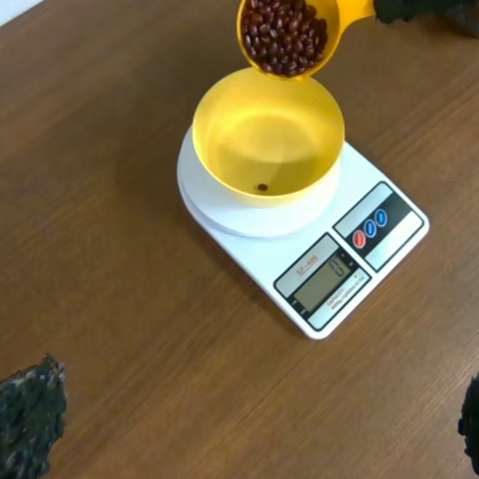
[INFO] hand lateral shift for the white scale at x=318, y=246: 1.6 inches to the right.
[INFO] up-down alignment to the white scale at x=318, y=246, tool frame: 3.8 inches down.
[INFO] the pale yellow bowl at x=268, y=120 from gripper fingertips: 12.8 inches.
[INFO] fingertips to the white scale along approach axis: 10.3 inches.
